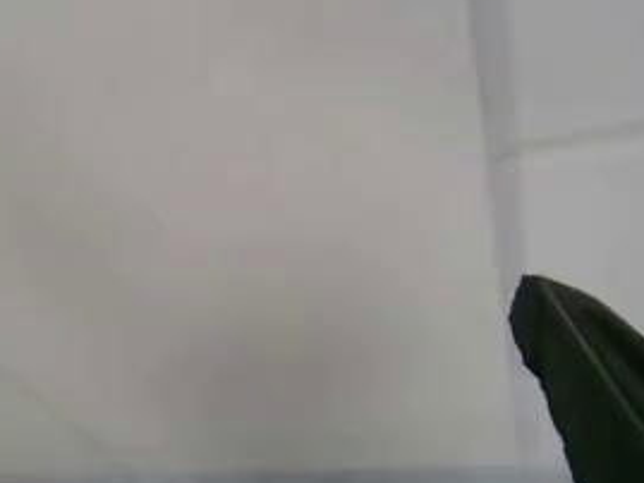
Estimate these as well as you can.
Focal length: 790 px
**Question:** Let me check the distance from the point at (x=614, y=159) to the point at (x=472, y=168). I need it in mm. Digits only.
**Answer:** 57

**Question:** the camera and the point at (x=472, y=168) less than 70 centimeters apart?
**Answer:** yes

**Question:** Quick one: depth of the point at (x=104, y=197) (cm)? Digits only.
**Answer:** 39.8

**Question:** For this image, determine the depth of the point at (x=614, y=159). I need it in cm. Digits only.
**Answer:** 37.3

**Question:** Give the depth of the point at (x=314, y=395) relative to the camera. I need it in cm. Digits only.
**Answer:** 57.0

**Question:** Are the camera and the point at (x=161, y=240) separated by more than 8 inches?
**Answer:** yes

